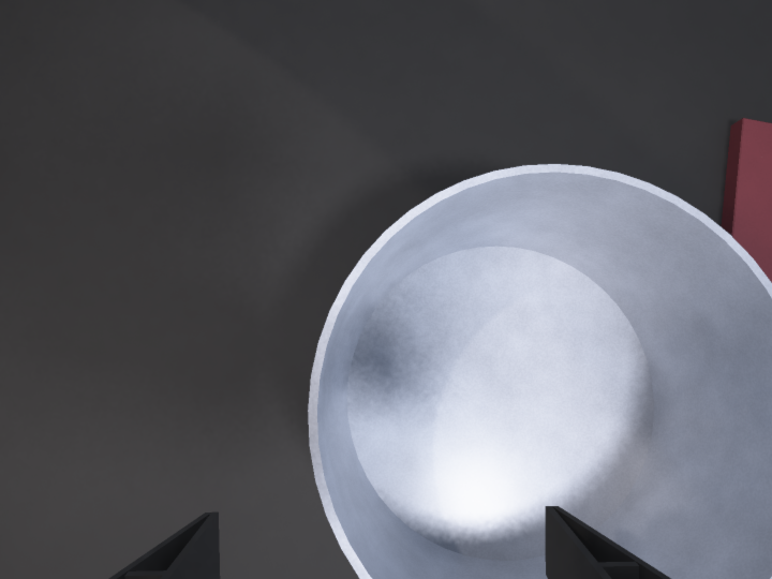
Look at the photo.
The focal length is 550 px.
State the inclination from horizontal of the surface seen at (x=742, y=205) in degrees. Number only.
0

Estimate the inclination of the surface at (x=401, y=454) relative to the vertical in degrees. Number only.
90

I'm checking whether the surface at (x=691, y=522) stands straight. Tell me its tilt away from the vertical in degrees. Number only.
4

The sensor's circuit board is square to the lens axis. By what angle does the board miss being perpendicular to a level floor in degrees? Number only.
81

